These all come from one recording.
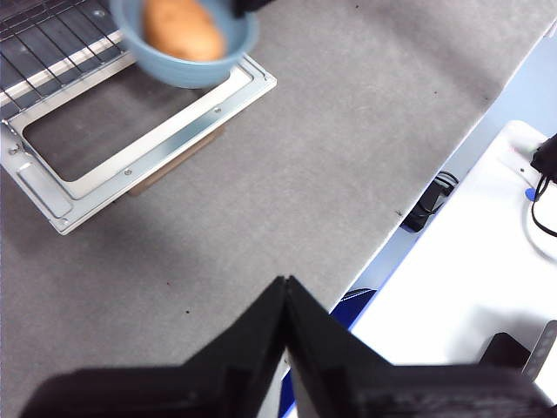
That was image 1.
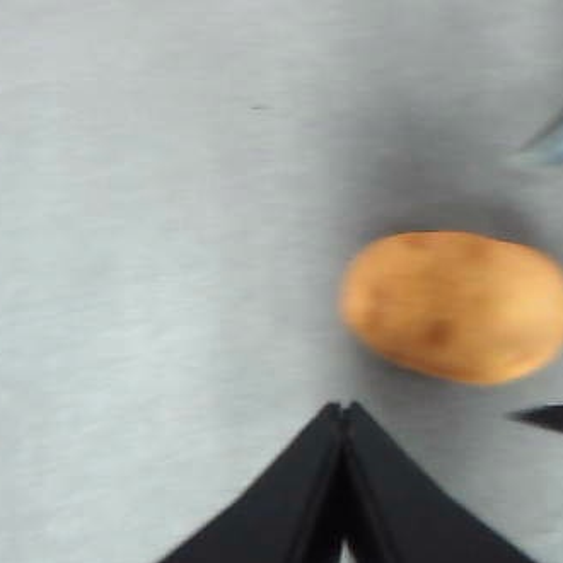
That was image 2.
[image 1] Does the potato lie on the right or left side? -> Left
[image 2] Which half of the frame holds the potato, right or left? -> Right
